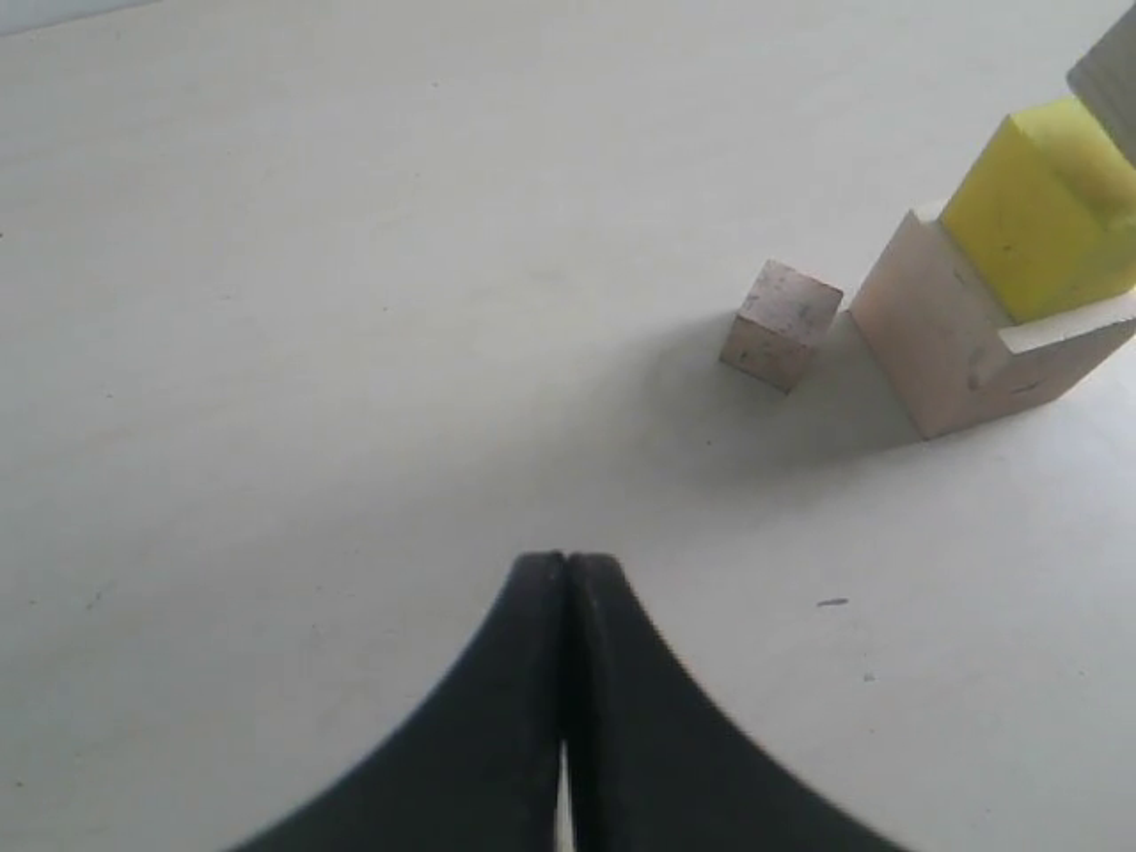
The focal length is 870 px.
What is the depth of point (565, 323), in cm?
44.0
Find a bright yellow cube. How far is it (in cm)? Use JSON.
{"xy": [1039, 213], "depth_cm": 33.1}
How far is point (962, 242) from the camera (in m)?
0.373
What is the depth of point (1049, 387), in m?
0.410
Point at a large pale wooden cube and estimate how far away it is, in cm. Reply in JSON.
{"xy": [964, 368], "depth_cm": 38.0}
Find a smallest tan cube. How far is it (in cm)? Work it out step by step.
Pixel: (787, 315)
Opposite edges: (756, 375), (806, 275)
Apparent span = sqrt((806 - 756)^2 + (375 - 275)^2) = 112 px
True span: about 5.3 cm
Depth = focal length * true span / apparent span = 870 * 5.3 / 112 = 41.2 cm
